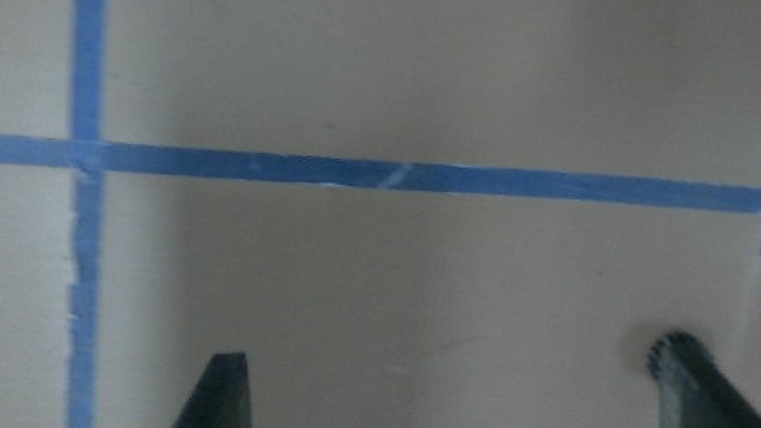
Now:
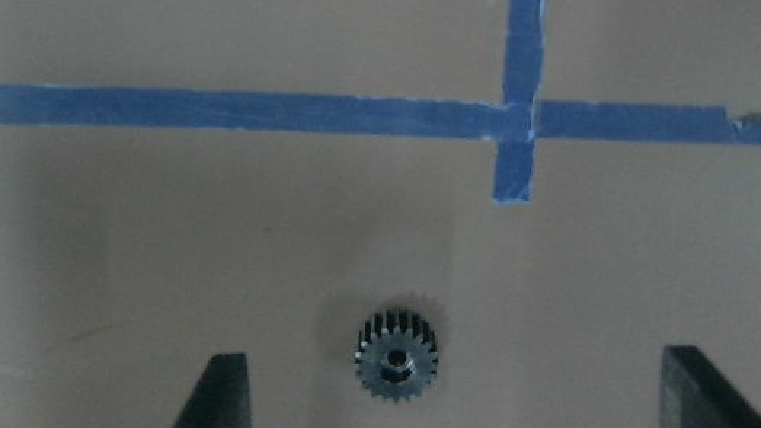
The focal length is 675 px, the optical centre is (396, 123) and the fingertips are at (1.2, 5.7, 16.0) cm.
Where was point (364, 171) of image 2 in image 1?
[671, 232]
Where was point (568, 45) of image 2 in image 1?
out of view
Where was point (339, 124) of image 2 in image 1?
[660, 199]
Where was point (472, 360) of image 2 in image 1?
[732, 373]
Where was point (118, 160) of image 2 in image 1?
[500, 220]
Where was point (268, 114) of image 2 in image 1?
[611, 191]
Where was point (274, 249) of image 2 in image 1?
[598, 286]
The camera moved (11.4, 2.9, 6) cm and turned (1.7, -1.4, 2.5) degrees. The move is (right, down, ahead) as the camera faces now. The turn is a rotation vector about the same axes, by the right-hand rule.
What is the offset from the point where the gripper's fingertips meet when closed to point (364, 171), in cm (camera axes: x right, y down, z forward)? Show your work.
In image 1: (671, 232)
Lens distortion: small
Without the rotation = (671, 232) rotated by (-1.7, 1.4, -2.5) degrees = (697, 241)
Shift in x = 697 - 364 = 333 px
Pixels from centre = 697 - 396 = 301 px
Depth = (focal length * move right - pixels from centre * move ahead) / shift = (675 * 11.4 - 301 * 6) / 333 = (7695 - 1806) / 333 = 5889 / 333 = 17.7 cm
Right of the camera = (x - centre x) * depth / focal length = (364 - 396) * 17.7 / 675 = -0.8 cm
Down from the camera = (y - centre y) * depth / focal length = (171 - 123) * 17.7 / 675 = 1.3 cm
Offset = (right, down, depth) - fingertips = (-0.8, 1.3, 17.7) - (1.2, 5.7, 16.0) = (-2.0, -4.4, 1.7) cm
Between the fingers? no
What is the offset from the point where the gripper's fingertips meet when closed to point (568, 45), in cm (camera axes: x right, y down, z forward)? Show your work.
In image 1: out of view, so can't triangulate
Depth by eye: about 17.0 cm
Right of the camera = (x - centre x) * depth / focal length = (568 - 396) * 17.0 / 675 = 4.3 cm
Down from the camera = (y - centre y) * depth / focal length = (45 - 123) * 17.0 / 675 = -2.0 cm
Offset = (right, down, depth) - fingertips = (4.3, -2.0, 17.0) - (1.2, 5.7, 16.0) = (3.1, -7.7, 1.0) cm
Between the fingers? no
